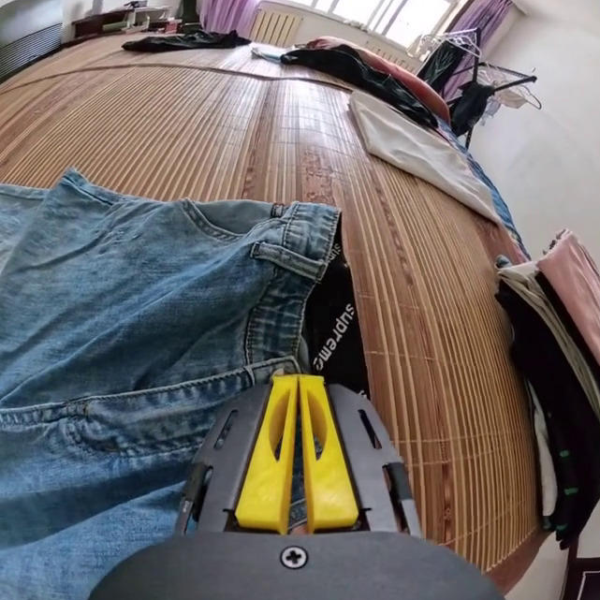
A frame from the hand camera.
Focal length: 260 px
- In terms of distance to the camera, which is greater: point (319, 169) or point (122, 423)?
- point (319, 169)
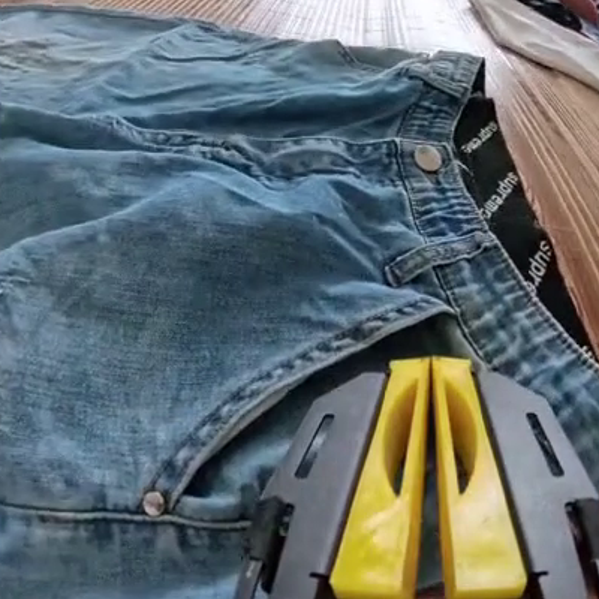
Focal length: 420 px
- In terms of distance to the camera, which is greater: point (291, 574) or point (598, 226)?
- point (598, 226)
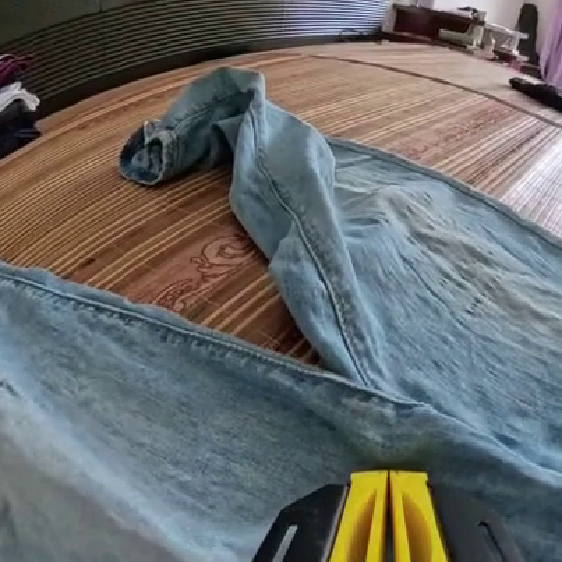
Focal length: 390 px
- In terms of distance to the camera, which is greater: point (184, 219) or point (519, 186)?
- point (519, 186)
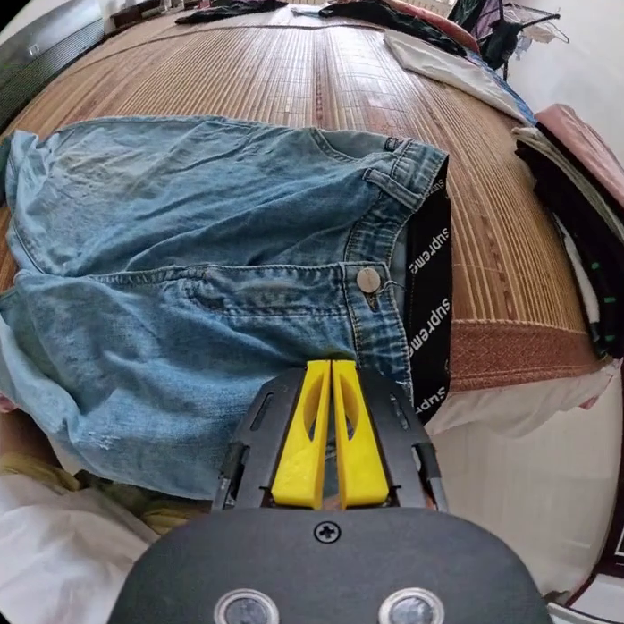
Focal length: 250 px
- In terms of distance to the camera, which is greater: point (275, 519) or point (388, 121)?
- point (388, 121)
